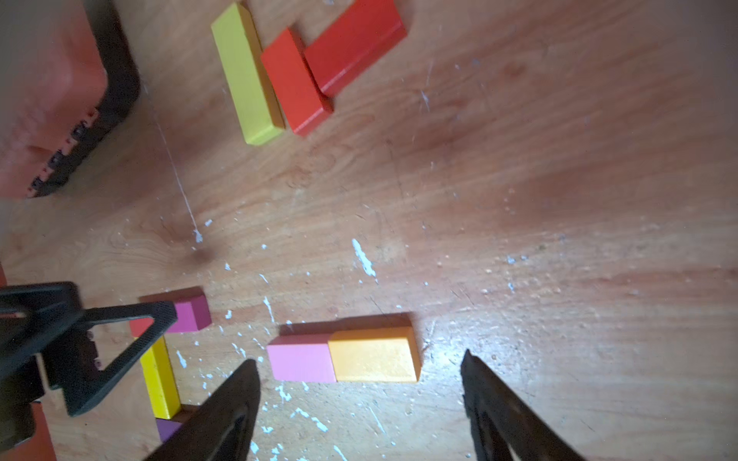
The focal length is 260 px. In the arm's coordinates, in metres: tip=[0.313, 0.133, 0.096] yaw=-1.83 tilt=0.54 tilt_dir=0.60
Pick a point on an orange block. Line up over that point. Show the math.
Orange block: at (306, 106)
Spot straight below the gripper: (417, 291)
Error right in the image ~ -0.075 m
Error up in the image ~ 0.116 m
Image right, in the arm's axes = (cos(yaw), sin(yaw)) = (cos(-1.83), sin(-1.83)) = (-0.256, -0.967)
Image up, in the arm's axes = (-sin(yaw), cos(yaw)) = (0.967, -0.256)
Move = error right * image right + error up * image up = -0.075 * (-0.256, -0.967) + 0.116 * (0.967, -0.256) = (0.131, 0.043) m
Goal = tip + move = (0.313, 0.133) + (0.131, 0.043) = (0.444, 0.176) m
Distance to move = sqrt(0.131**2 + 0.043**2) = 0.138 m
Lined up already (within 0.02 m)? 0.138 >= 0.02, so no
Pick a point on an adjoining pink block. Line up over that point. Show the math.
Adjoining pink block: at (301, 352)
Spot straight below the gripper: (417, 291)
Error right in the image ~ -0.083 m
Error up in the image ~ -0.053 m
Image right, in the arm's axes = (cos(yaw), sin(yaw)) = (cos(-1.83), sin(-1.83)) = (-0.256, -0.967)
Image up, in the arm's axes = (-sin(yaw), cos(yaw)) = (0.967, -0.256)
Move = error right * image right + error up * image up = -0.083 * (-0.256, -0.967) + (-0.053) * (0.967, -0.256) = (-0.030, 0.094) m
Goal = tip + move = (0.313, 0.133) + (-0.030, 0.094) = (0.283, 0.227) m
Distance to move = sqrt((-0.030)**2 + 0.094**2) = 0.099 m
Lined up already (within 0.02 m)? 0.099 >= 0.02, so no
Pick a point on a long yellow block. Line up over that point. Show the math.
Long yellow block: at (155, 360)
Spot straight below the gripper: (417, 291)
Error right in the image ~ -0.289 m
Error up in the image ~ -0.116 m
Image right, in the arm's axes = (cos(yaw), sin(yaw)) = (cos(-1.83), sin(-1.83)) = (-0.256, -0.967)
Image up, in the arm's axes = (-sin(yaw), cos(yaw)) = (0.967, -0.256)
Move = error right * image right + error up * image up = -0.289 * (-0.256, -0.967) + (-0.116) * (0.967, -0.256) = (-0.038, 0.309) m
Goal = tip + move = (0.313, 0.133) + (-0.038, 0.309) = (0.275, 0.442) m
Distance to move = sqrt((-0.038)**2 + 0.309**2) = 0.311 m
Lined up already (within 0.02 m)? 0.311 >= 0.02, so no
